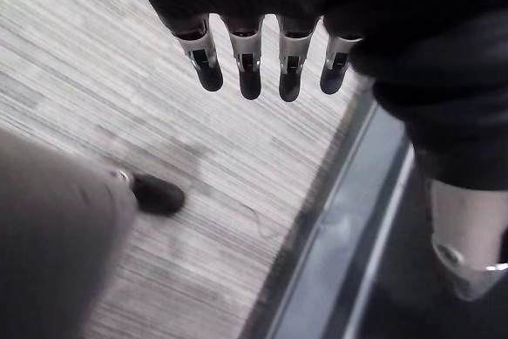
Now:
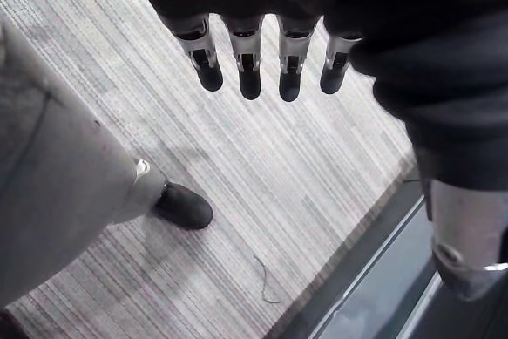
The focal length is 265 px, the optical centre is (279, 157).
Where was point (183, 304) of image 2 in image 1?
[190, 264]
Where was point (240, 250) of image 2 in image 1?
[226, 204]
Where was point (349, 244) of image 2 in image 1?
[326, 165]
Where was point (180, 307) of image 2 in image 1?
[189, 267]
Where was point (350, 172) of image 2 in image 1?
[308, 101]
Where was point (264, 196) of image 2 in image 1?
[232, 150]
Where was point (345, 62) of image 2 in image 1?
on the gripper
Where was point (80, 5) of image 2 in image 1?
out of view
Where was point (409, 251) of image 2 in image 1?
[374, 152]
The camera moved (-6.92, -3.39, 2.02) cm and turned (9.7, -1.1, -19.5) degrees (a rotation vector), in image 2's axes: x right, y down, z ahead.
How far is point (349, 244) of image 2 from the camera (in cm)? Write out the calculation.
Match in image 1: (326, 165)
Lens distortion: small
Without the rotation = (326, 165) rotated by (-9.7, 1.1, 19.5) degrees = (319, 227)
Parallax in x = 319 - 349 = -30 px
Pixels from centre = 319 - 279 = 40 px
Depth = (focal length × move right - pixels from centre × move ahead) / parallax = (265 × (-6.92) - 40 × 2.02) / (-30) = (-1833.8 - 80.8) / (-30) = -1914.6 / (-30) = 63.8 cm
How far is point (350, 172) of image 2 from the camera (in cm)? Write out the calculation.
Match in image 1: (308, 101)
Lens distortion: small
Without the rotation = (308, 101) rotated by (-9.7, 1.1, 19.5) degrees = (322, 159)
Parallax in x = 322 - 350 = -28 px
Pixels from centre = 322 - 279 = 43 px
Depth = (focal length × move right - pixels from centre × move ahead) / parallax = (265 × (-6.92) - 43 × 2.02) / (-28) = (-1833.8 - 86.86) / (-28) = -1920.66 / (-28) = 68.6 cm
